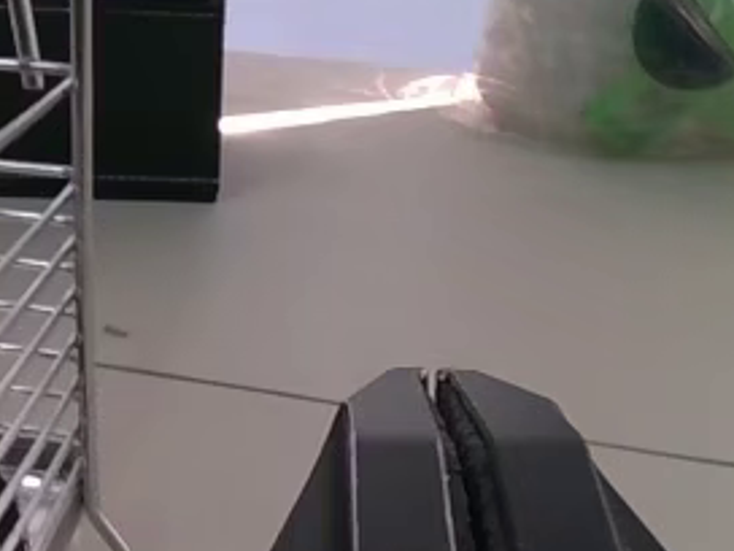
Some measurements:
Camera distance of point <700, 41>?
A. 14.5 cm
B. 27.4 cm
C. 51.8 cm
C
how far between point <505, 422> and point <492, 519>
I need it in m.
0.012 m
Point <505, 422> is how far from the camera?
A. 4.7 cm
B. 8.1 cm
B
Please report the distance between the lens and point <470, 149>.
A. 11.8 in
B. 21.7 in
B
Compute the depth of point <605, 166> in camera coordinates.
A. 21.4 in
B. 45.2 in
A
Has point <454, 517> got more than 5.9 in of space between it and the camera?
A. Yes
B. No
B
